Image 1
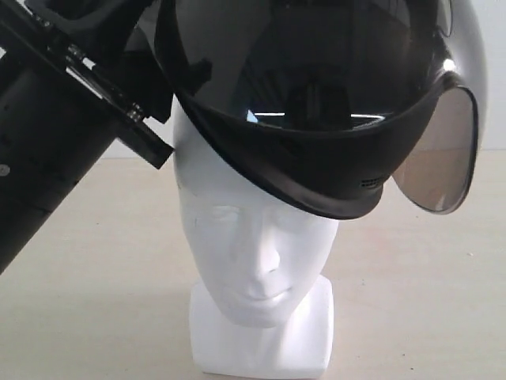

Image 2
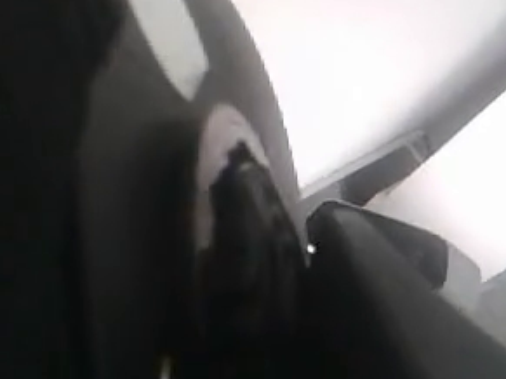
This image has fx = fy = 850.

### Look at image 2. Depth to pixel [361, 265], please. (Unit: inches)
Around 4.0 inches.

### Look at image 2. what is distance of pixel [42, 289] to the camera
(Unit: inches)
Around 3.4 inches.

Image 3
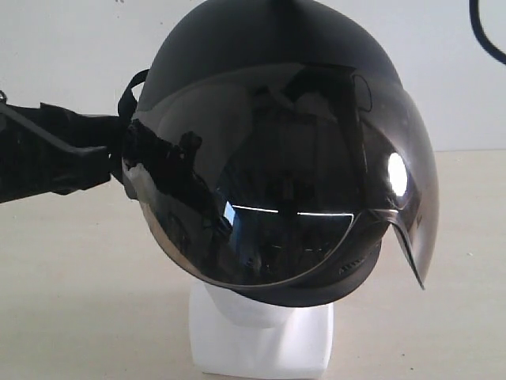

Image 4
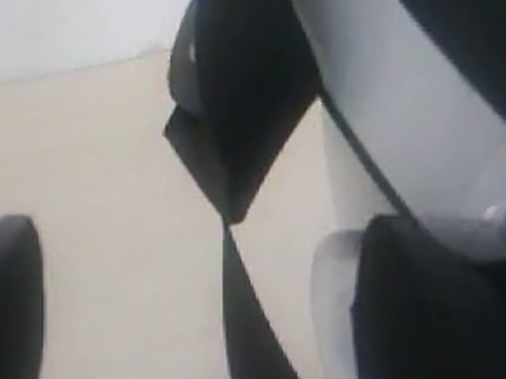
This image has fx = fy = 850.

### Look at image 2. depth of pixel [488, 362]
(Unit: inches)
Around 3.2 inches.

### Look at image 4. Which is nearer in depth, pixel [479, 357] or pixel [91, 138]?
Pixel [479, 357].

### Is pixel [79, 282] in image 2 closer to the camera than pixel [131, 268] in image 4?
Yep.

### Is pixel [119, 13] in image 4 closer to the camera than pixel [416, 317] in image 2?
Nope.

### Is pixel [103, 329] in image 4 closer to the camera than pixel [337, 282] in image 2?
Nope.

